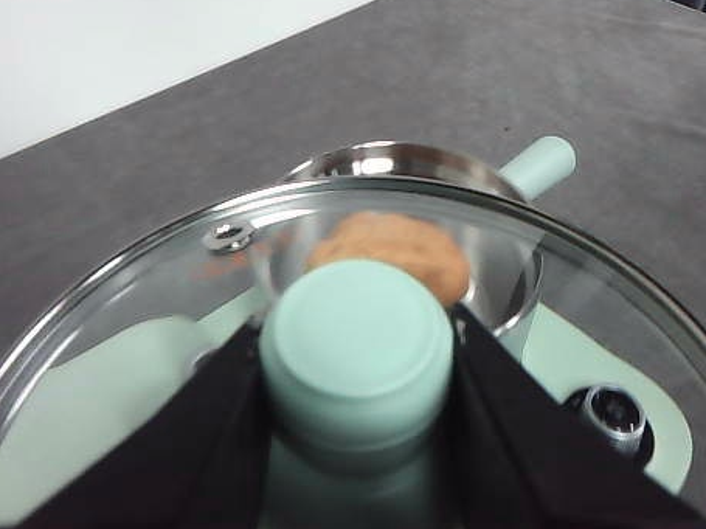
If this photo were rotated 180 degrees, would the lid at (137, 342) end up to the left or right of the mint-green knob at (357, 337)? Right.
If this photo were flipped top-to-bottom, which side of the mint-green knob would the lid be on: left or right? Left.
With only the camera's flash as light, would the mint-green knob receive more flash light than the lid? Yes.
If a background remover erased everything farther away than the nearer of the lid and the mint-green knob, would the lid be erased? Yes.
